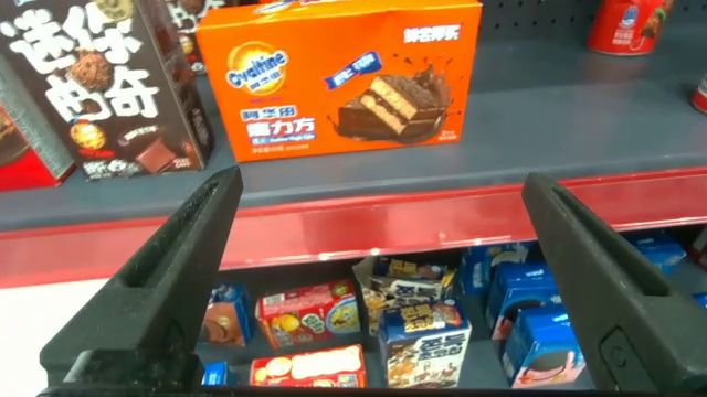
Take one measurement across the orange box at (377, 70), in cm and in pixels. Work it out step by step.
Actual size ≈ 17.3 cm
Opposite edges: (213, 86), (472, 62)
Size in pixels = √((472 − 213)² + (86 − 62)²) = 260 px
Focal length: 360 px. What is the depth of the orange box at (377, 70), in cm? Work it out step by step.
Depth = focal length × actual size / size in pixels = 360 × 17.3 / 260 = 24.0 cm
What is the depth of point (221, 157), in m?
0.289
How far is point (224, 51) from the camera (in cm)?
22.4
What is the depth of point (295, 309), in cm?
56.8
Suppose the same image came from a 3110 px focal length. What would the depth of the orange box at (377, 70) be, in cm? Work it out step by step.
Depth = focal length × actual size / size in pixels = 3110 × 17.3 / 260 = 206.9 cm
